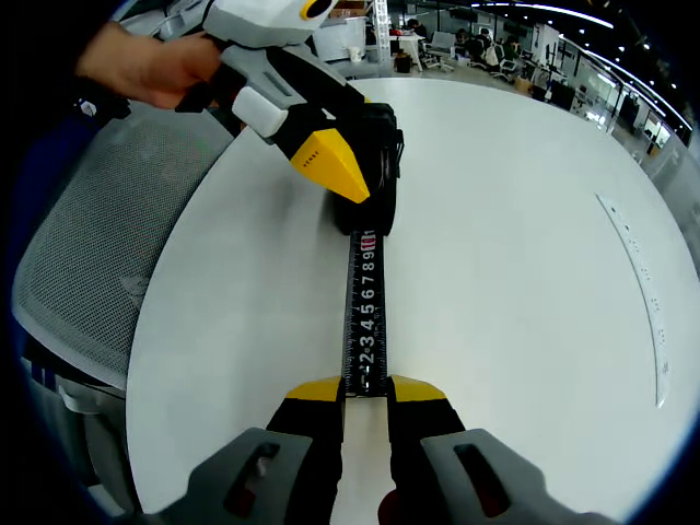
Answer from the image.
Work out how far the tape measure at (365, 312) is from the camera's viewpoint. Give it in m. The tape measure at (365, 312) sits 0.132 m from the camera.
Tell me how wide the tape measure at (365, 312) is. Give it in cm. A grasp on the tape measure at (365, 312) requires a jaw opening of about 2.2 cm.
